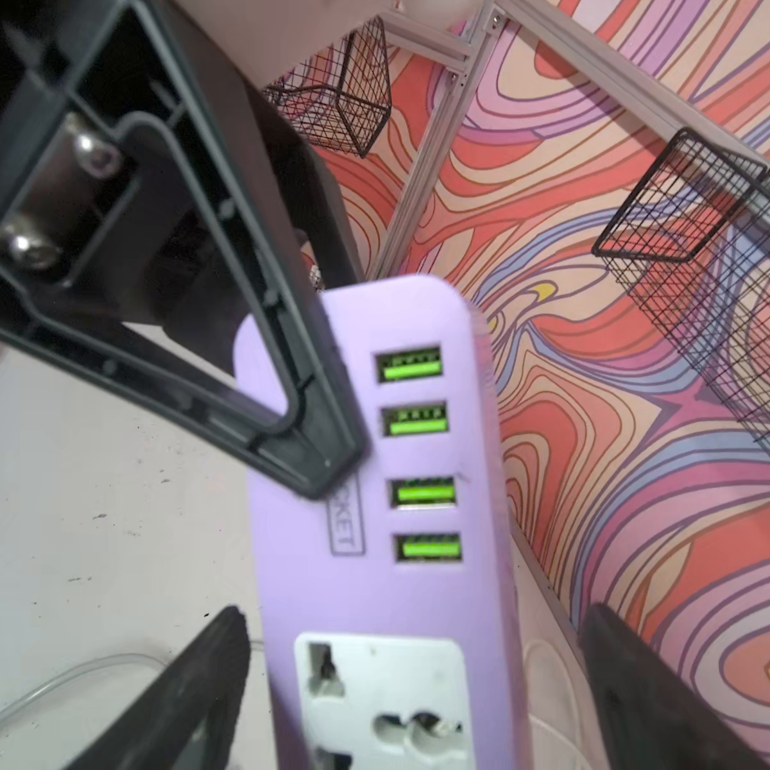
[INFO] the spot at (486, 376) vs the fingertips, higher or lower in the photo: Higher.
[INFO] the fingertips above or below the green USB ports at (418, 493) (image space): Below.
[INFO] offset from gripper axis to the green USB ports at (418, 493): 1 mm to the right, 33 mm up.
